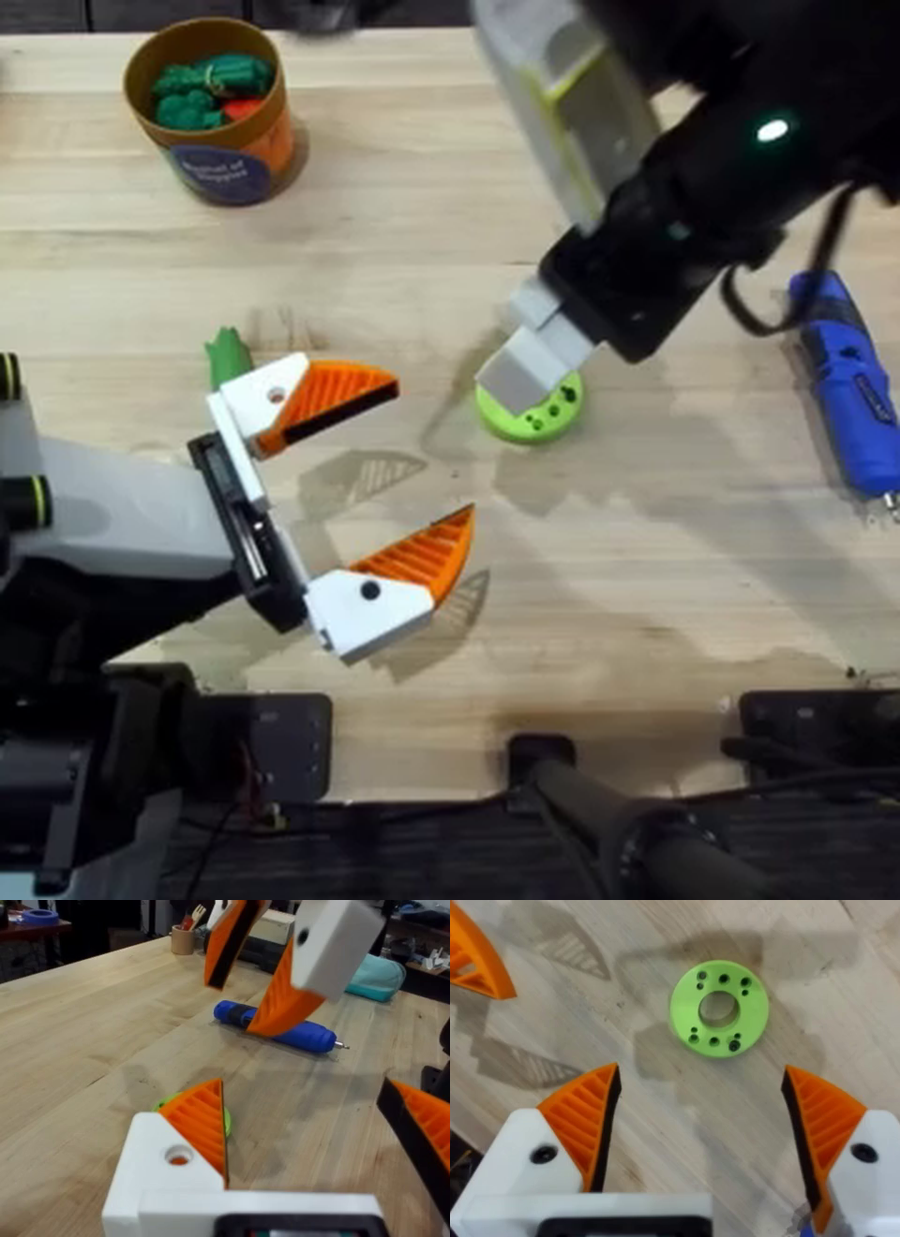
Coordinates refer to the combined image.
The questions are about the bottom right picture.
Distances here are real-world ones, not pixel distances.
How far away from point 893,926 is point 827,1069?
13.8cm

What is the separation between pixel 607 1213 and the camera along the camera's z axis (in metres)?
0.093

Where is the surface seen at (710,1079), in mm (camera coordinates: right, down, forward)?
(37, 11, 346)

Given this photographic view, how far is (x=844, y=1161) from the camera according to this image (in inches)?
4.28

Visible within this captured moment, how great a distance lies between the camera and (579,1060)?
13.84 inches

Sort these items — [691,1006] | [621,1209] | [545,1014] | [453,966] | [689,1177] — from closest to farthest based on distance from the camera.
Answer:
[621,1209], [453,966], [691,1006], [545,1014], [689,1177]

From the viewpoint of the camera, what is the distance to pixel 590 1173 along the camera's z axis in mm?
119

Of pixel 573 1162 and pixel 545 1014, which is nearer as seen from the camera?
pixel 573 1162

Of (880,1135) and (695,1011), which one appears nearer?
(880,1135)

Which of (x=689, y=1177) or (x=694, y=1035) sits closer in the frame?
(x=694, y=1035)

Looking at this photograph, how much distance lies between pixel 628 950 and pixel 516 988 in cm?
11.4

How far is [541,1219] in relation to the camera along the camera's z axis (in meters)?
0.095

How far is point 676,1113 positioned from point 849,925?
0.240 meters

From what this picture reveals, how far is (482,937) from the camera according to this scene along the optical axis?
16.8cm

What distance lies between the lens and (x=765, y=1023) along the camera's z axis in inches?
12.01

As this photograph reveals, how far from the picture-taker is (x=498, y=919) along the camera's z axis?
0.313 metres

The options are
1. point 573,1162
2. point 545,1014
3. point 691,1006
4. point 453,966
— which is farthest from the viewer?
point 545,1014

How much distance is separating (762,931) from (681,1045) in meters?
0.128

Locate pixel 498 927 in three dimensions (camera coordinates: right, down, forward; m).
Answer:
(-0.158, -0.127, 0.315)

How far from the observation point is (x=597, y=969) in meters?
0.320

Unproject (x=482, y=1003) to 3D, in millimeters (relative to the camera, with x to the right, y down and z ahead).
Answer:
(-184, -63, 340)

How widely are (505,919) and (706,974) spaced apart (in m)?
0.186

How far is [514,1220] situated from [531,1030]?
0.912ft
